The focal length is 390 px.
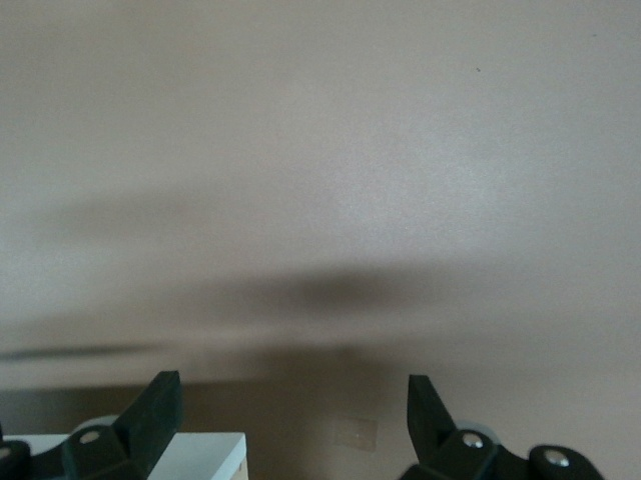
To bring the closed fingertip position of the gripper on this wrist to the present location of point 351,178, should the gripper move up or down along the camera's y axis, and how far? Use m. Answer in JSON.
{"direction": "up", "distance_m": 0.104}

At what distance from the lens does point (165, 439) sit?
0.136 meters

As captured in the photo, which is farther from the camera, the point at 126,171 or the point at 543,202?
the point at 126,171

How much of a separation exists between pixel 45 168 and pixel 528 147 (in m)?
0.360

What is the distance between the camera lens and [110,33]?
0.296 meters

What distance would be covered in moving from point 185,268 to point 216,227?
4.0 cm

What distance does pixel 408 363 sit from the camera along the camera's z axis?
0.877 feet

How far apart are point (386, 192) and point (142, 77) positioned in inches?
8.03

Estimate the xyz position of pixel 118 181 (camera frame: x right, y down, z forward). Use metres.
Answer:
(-0.157, -0.046, 0.297)

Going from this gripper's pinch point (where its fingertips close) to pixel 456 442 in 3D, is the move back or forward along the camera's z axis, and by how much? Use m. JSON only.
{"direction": "back", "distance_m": 0.060}

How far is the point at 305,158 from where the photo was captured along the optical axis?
0.902 feet

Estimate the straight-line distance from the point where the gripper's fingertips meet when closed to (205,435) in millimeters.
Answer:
71

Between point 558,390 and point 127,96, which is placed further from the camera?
point 127,96

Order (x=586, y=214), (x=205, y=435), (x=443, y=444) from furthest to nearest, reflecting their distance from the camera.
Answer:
(x=586, y=214), (x=205, y=435), (x=443, y=444)

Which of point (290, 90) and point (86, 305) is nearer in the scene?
point (290, 90)

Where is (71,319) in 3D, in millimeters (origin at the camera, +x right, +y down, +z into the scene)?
(-200, 62, 306)

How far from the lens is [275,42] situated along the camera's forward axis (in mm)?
277

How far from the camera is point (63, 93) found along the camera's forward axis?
303 mm

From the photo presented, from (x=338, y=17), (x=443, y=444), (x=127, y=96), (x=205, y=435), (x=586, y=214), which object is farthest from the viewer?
(x=127, y=96)

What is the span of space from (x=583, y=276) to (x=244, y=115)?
0.255 metres

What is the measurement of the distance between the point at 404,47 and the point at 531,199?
133 millimetres

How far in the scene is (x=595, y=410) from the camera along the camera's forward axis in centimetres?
25.0

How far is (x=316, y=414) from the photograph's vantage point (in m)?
0.278

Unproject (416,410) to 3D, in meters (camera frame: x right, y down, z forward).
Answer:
(0.032, 0.059, 0.134)

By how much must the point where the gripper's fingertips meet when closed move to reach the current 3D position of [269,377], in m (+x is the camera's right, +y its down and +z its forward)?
(-0.028, 0.040, 0.118)

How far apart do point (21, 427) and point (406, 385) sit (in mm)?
312

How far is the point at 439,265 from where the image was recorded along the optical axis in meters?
0.263
